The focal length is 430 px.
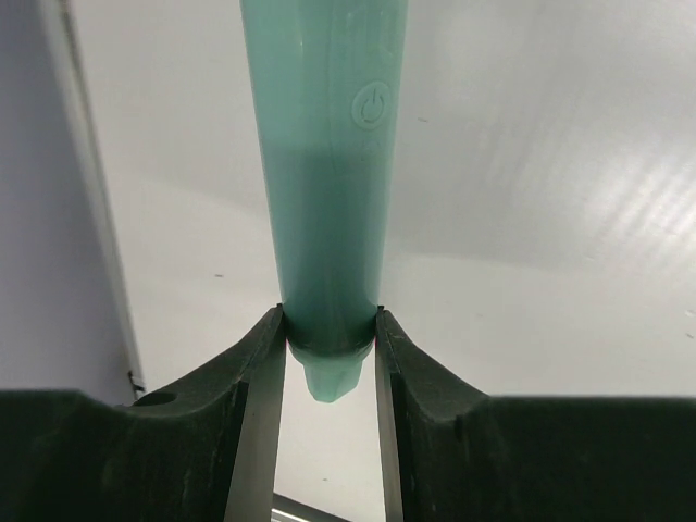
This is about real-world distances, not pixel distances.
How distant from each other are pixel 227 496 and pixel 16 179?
19.8 cm

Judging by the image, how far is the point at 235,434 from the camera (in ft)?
0.264

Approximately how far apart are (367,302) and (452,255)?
0.166ft

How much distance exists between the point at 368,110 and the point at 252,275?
5.11 inches

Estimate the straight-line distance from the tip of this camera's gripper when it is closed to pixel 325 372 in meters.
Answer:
0.019

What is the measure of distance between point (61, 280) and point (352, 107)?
0.754ft

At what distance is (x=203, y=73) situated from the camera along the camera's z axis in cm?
15.4

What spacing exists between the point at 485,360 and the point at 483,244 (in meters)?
0.062

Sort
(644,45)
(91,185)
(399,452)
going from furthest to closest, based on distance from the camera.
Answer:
(91,185), (644,45), (399,452)

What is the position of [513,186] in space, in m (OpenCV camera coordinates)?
(0.057, -0.028, 0.148)

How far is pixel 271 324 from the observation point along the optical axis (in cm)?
12.6

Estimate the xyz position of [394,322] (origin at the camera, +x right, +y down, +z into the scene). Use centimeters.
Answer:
(1.3, 1.7, 12.6)

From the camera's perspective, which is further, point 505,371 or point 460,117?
point 505,371

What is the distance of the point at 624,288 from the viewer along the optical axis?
158 mm

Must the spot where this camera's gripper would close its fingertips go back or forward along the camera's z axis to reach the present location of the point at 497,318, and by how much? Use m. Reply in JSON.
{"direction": "forward", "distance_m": 0.031}

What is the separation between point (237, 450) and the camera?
0.081 meters

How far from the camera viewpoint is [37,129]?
0.604 feet

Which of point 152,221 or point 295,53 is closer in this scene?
point 295,53

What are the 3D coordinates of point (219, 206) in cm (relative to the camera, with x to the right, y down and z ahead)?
(-5.8, -2.6, 18.6)

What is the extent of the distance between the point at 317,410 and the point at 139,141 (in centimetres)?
17.1

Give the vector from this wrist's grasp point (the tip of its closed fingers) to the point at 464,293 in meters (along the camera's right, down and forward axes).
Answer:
(0.054, -0.007, 0.029)

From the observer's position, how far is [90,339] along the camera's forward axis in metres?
0.281

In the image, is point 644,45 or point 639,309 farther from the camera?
point 639,309

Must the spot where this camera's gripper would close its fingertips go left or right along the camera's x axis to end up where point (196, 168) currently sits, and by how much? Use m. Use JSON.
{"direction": "left", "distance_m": 0.058}

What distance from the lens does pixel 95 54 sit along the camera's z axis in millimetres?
161

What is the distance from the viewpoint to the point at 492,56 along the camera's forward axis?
0.127 m

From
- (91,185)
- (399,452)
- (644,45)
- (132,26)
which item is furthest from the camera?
(91,185)
